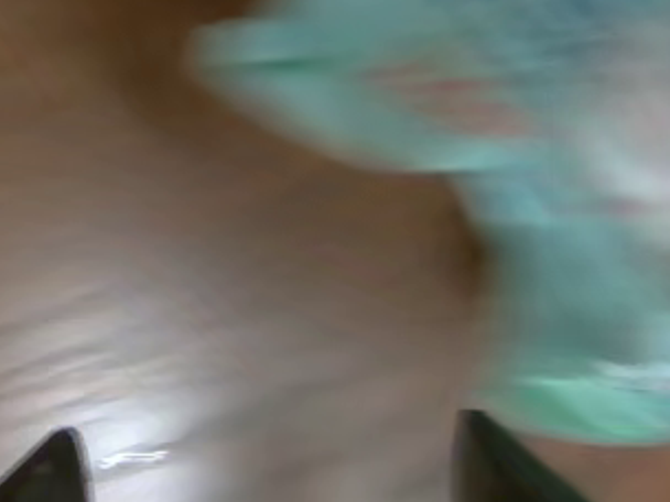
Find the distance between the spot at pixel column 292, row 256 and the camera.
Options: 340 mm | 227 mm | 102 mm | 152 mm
152 mm
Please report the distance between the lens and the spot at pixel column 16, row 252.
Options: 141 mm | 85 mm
141 mm
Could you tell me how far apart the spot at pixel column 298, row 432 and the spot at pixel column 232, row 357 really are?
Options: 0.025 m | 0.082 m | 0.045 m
0.025 m
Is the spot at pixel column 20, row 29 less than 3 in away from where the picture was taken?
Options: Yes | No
No
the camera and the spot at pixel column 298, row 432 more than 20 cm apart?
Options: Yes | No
No
